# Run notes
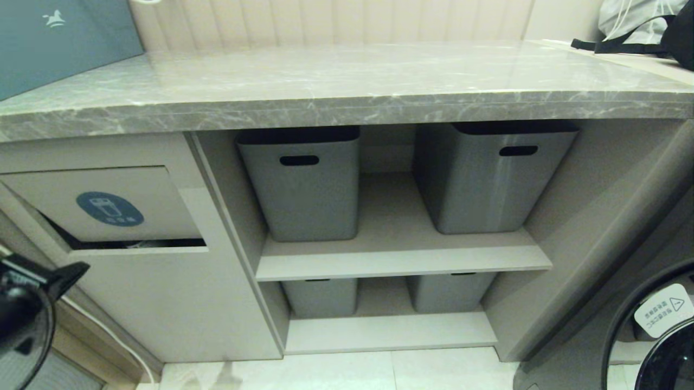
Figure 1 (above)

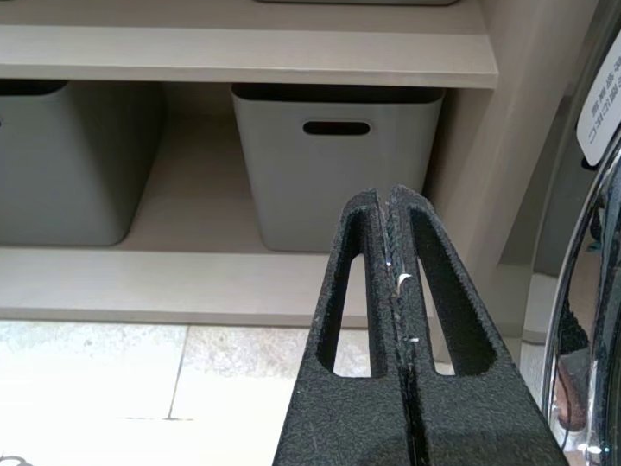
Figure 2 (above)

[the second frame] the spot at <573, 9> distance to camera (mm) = 384
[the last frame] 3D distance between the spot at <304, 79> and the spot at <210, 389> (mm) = 456
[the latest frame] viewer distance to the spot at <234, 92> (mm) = 644
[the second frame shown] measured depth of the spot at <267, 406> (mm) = 757
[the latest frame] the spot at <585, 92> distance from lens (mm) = 327
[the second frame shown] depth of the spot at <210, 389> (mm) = 774
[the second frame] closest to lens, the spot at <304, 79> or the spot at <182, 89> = spot at <304, 79>
